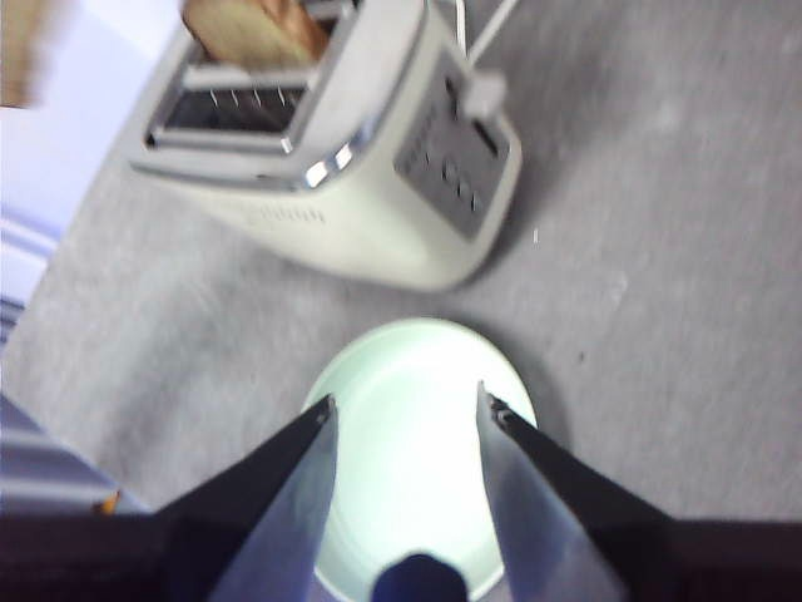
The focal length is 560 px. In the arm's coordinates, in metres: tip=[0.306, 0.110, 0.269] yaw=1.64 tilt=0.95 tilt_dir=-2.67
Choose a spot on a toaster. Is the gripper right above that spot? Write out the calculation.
Toaster: at (369, 163)
Spot straight below the gripper: (625, 534)
Error right in the image: about -0.076 m
Error up in the image: about 0.175 m
Image right, in the arm's axes = (cos(yaw), sin(yaw)) = (cos(1.64), sin(1.64)) = (-0.069, 0.998)
Image up, in the arm's axes = (-sin(yaw), cos(yaw)) = (-0.998, -0.069)
Move = error right * image right + error up * image up = -0.076 * (-0.069, 0.998) + 0.175 * (-0.998, -0.069) = (-0.169, -0.088) m
Target = tip + move = (0.306, 0.110) + (-0.169, -0.088) = (0.137, 0.022) m
Length of the move = sqrt((-0.169)^2 + (-0.088)^2) = 0.191 m
Lined up (within 0.02 m)? 0.191 >= 0.02, so no
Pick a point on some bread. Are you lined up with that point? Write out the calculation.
Bread: at (252, 34)
Spot straight below the gripper: (625, 534)
Error right in the image: about -0.152 m
Error up in the image: about 0.290 m
Image right, in the arm's axes = (cos(yaw), sin(yaw)) = (cos(1.64), sin(1.64)) = (-0.069, 0.998)
Image up, in the arm's axes = (-sin(yaw), cos(yaw)) = (-0.998, -0.069)
Move = error right * image right + error up * image up = -0.152 * (-0.069, 0.998) + 0.290 * (-0.998, -0.069) = (-0.279, -0.172) m
Target = tip + move = (0.306, 0.110) + (-0.279, -0.172) = (0.027, -0.062) m
Length of the move = sqrt((-0.279)^2 + (-0.172)^2) = 0.328 m
Lined up (within 0.02 m)? 0.328 >= 0.02, so no
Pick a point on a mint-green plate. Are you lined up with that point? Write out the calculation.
Mint-green plate: at (407, 498)
Spot straight below the gripper: (625, 534)
Error right in the image: about -0.139 m
Error up in the image: about 0.026 m
Image right, in the arm's axes = (cos(yaw), sin(yaw)) = (cos(1.64), sin(1.64)) = (-0.069, 0.998)
Image up, in the arm's axes = (-sin(yaw), cos(yaw)) = (-0.998, -0.069)
Move = error right * image right + error up * image up = -0.139 * (-0.069, 0.998) + 0.026 * (-0.998, -0.069) = (-0.016, -0.141) m
Target = tip + move = (0.306, 0.110) + (-0.016, -0.141) = (0.290, -0.031) m
Length of the move = sqrt((-0.016)^2 + (-0.141)^2) = 0.142 m
Lined up (within 0.02 m)? 0.142 >= 0.02, so no
